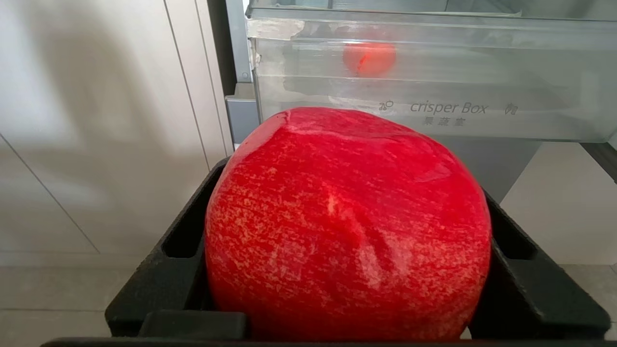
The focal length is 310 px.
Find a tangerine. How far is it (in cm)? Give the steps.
Location: (368, 58)
Edge pixels: (342, 58), (394, 60)
Span in the image = sqrt((394 - 342)**2 + (60 - 58)**2) = 52 px
Physical span ~ 5.5 cm
Depth = focal length * physical span / span in the image = 310 * 5.5 / 52 = 32.8 cm
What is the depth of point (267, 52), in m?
0.323
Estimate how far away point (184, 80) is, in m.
0.610
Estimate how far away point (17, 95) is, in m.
0.638
